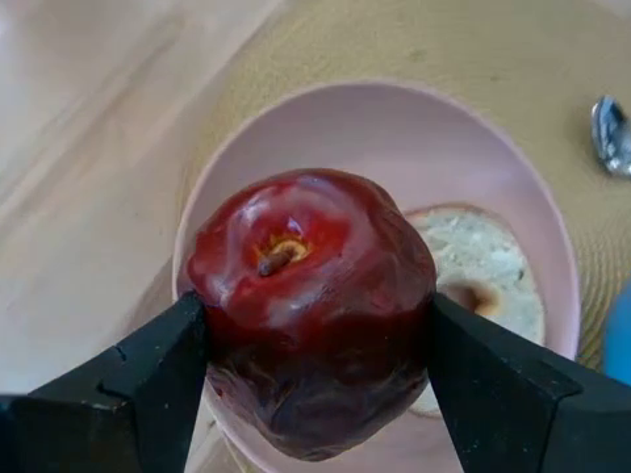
the red apple @ (x=312, y=302) or point (x=538, y=82) nearer to camera -> The red apple @ (x=312, y=302), it seems.
How far is the red apple @ (x=312, y=302) from point (x=548, y=120)? -> About 25.2 cm apart.
i need the depth for point (x=417, y=61) -> Roughly 26.0 cm from the viewpoint.
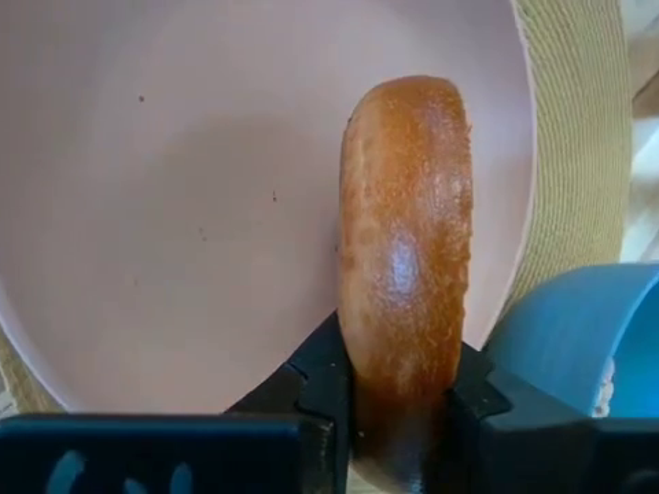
the bagel @ (x=404, y=247) or point (x=471, y=62) nearer to camera -> The bagel @ (x=404, y=247), it seems.
How far is the bagel @ (x=404, y=247) from point (x=203, y=239)? -> About 8.3 cm apart.
i need the depth for point (x=253, y=93) -> Roughly 13.8 cm from the viewpoint.
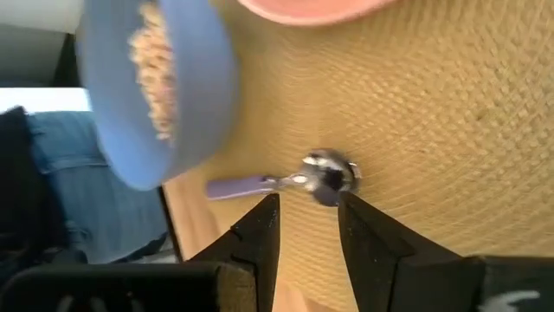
the lavender handle @ (x=242, y=185) or point (x=140, y=225) nearer to camera -> The lavender handle @ (x=242, y=185), it seems.
How far is point (x=483, y=151) from the lavender handle @ (x=242, y=185)? -> About 16.0 cm apart.
i need the depth for point (x=358, y=100) -> Roughly 15.2 cm from the viewpoint.
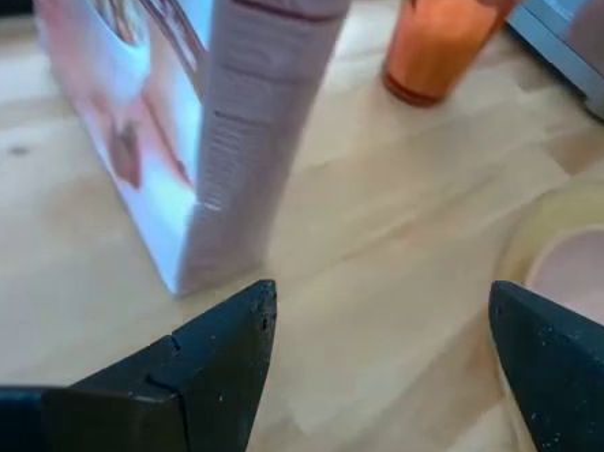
point (x=63, y=384) or the box @ (x=224, y=112) nearer to camera -> The box @ (x=224, y=112), it seems.
How far is point (x=224, y=390) from the box @ (x=224, y=112)? -> About 8.4 cm apart.
i need the depth for point (x=600, y=6) -> Roughly 37.2 cm from the viewpoint.
